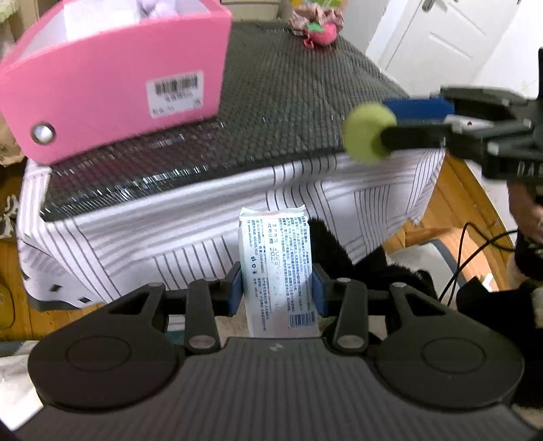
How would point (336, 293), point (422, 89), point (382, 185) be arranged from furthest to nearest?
point (422, 89) → point (382, 185) → point (336, 293)

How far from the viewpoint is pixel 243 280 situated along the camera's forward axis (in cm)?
13.0

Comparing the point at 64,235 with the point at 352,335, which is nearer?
the point at 352,335

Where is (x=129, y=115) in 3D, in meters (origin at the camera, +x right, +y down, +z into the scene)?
(-0.126, -0.081, 0.184)

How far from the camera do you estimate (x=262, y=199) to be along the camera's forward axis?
258mm

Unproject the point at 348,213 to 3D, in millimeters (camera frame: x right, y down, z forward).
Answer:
(99, 6, 331)

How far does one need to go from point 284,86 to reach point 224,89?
79 millimetres

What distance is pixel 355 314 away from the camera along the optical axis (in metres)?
0.075

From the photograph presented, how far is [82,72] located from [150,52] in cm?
5.6

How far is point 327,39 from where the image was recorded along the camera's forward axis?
1.266 feet

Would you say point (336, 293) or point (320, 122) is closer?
point (336, 293)

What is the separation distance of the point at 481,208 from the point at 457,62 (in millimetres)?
972

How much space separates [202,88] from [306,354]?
0.218 metres

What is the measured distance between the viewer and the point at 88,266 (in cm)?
19.1

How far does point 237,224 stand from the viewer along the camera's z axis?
258 millimetres

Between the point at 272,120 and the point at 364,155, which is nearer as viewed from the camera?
the point at 364,155

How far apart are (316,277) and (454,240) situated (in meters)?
0.620

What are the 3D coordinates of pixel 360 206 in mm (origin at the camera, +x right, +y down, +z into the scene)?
(121, -4, 341)

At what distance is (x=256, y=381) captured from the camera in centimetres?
4.5

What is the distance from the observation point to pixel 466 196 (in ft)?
4.422

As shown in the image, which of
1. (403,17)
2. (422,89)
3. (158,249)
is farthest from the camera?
(422,89)

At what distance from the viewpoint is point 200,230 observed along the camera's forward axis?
0.796ft

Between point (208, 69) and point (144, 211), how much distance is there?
0.133 meters
